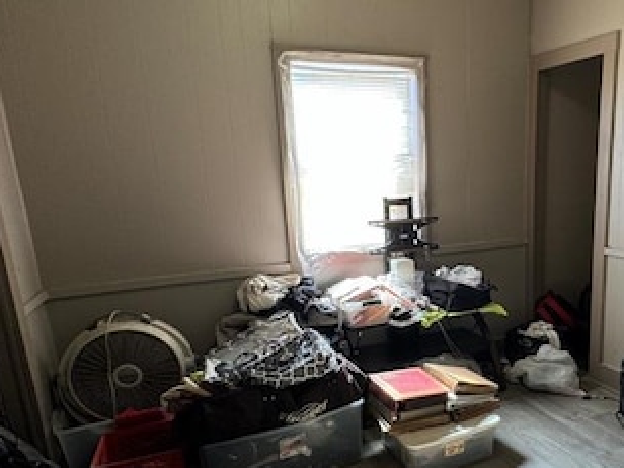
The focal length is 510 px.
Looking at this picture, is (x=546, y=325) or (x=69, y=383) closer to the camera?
(x=69, y=383)

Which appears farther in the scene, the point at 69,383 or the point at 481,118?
the point at 481,118

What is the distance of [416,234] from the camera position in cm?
320

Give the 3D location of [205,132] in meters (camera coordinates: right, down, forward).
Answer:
(-0.50, -0.51, 3.00)

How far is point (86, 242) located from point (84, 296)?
28 cm

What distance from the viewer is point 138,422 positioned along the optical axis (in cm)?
239

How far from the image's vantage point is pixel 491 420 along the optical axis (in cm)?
225

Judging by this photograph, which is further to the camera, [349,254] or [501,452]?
[349,254]

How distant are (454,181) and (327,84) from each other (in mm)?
1022

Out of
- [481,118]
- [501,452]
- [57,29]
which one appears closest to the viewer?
[501,452]

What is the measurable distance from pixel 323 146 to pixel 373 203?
461mm

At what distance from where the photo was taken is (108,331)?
2.61 meters

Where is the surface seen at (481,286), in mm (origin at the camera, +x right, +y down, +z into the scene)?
(1042, 323, 2955)

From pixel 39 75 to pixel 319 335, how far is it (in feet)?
5.67

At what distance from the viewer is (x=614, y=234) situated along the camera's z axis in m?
2.76

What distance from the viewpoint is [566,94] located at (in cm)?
352

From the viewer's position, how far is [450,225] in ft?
11.3

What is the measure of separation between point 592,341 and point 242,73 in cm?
263

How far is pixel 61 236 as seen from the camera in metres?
2.89

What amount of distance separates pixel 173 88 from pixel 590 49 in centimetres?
235

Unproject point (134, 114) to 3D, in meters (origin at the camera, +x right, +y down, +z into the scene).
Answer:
(-0.80, -0.56, 2.92)

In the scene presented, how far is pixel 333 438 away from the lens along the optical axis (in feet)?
7.65

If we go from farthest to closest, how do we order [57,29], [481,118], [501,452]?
[481,118] → [57,29] → [501,452]
